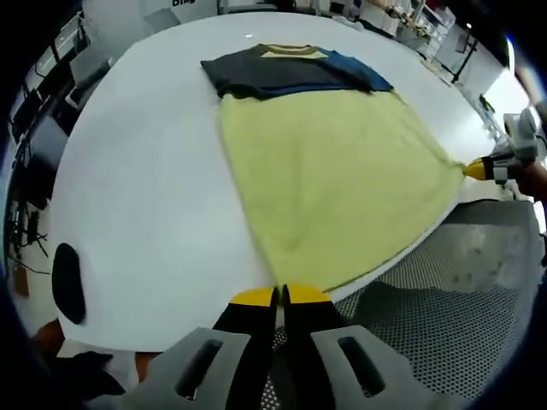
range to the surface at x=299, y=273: 13.8 centimeters
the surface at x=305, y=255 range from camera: 14.5 centimeters
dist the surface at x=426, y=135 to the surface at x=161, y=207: 41.9 centimeters
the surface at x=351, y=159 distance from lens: 18.6 centimeters
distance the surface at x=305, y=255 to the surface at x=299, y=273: 1.6 centimeters
